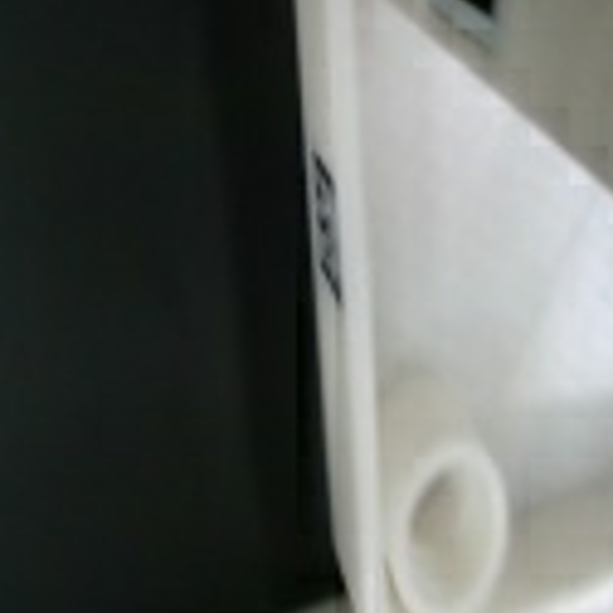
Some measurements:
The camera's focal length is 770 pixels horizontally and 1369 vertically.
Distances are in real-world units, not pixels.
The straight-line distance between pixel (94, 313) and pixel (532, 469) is 14.0 centimetres.
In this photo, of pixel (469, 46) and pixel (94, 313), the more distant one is pixel (94, 313).
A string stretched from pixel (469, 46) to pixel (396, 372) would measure 11.1 centimetres.
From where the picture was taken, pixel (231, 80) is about 20.3 centimetres away.
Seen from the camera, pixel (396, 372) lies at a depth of 23.3 centimetres.
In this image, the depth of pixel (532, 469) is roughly 25.3 centimetres.
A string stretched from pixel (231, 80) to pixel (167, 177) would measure 2.2 centimetres.
